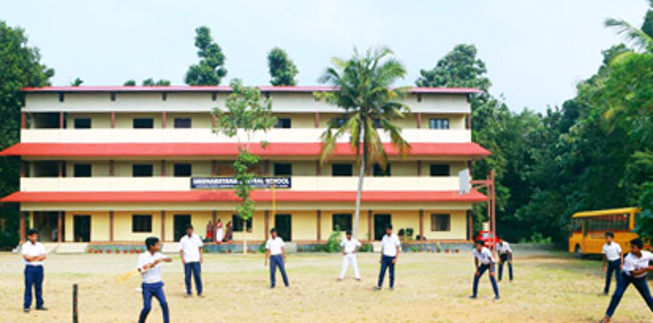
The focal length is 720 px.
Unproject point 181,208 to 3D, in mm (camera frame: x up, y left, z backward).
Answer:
(-2617, 8173, -39997)

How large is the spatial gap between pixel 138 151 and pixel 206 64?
71.0 feet

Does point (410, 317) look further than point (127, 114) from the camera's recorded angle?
No

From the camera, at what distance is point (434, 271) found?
25.0 meters

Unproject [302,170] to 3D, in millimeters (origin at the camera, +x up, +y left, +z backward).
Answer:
(-516, 1441, -43130)

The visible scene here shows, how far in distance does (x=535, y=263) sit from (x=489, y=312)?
16.3 m

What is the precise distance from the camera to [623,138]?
1453 inches

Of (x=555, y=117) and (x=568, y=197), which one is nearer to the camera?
(x=568, y=197)

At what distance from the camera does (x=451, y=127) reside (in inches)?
1766

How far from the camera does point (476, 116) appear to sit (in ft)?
174

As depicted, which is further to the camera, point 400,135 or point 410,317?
point 400,135

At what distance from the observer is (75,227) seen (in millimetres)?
40730

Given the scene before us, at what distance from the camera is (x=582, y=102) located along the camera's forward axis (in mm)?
42759

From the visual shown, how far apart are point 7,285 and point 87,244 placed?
65.0 feet

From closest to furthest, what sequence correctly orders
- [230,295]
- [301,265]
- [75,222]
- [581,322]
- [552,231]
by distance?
[581,322] < [230,295] < [301,265] < [75,222] < [552,231]

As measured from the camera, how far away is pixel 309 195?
133ft

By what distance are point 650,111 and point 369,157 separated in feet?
49.1

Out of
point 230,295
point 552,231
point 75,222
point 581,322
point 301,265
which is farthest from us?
point 552,231

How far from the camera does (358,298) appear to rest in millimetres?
16648

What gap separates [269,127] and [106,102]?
10.4 meters

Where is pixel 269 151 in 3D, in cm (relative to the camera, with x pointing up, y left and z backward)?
(59, 324, -4055)

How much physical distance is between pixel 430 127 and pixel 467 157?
11.2 feet

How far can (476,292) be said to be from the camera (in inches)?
657
